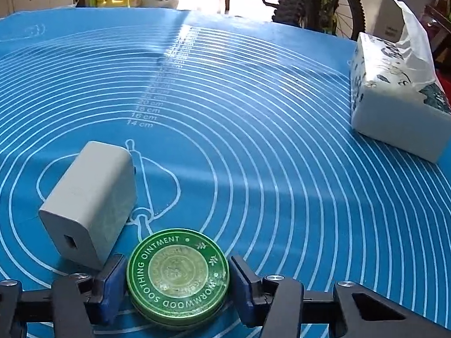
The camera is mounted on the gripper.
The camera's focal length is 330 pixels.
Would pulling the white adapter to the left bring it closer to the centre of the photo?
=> no
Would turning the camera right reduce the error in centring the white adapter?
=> no
